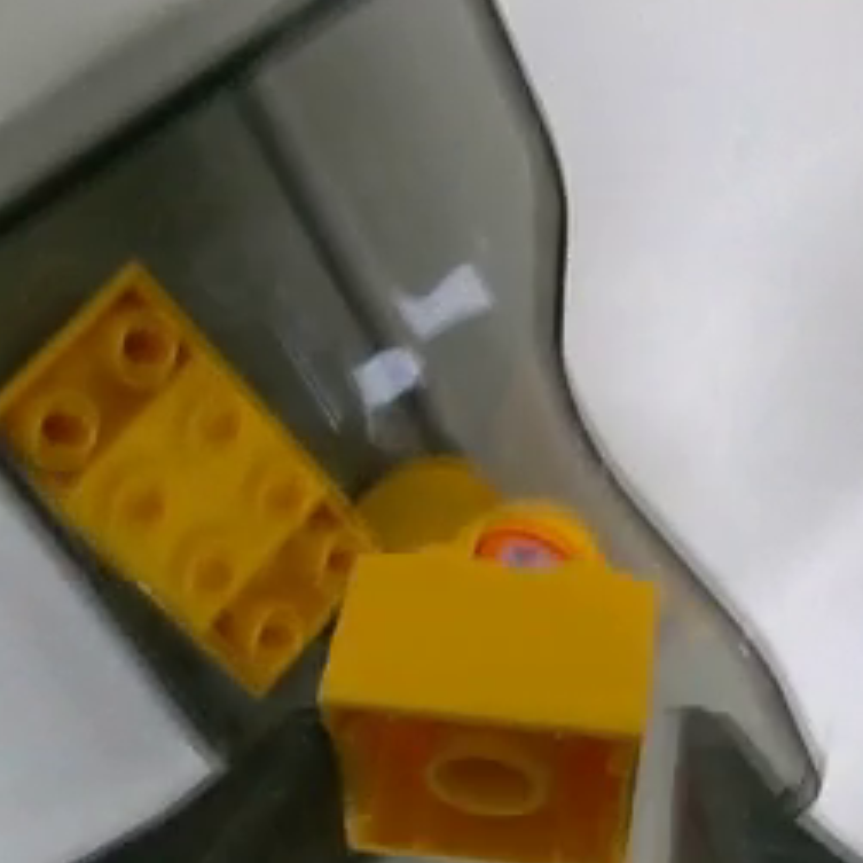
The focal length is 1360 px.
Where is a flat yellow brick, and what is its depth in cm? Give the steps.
Position in the image: (173, 469)
Edges: (104, 562), (270, 412)
Span in the image = sqrt((270 - 104)**2 + (562 - 412)**2) = 224 px
Actual span ~ 3.3 cm
Depth = focal length * actual span / span in the image = 1360 * 3.3 / 224 = 20.0 cm
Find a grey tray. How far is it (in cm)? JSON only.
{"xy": [493, 101], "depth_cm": 23.8}
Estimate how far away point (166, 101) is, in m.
0.199
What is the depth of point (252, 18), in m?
0.209
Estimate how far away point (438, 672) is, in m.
0.135
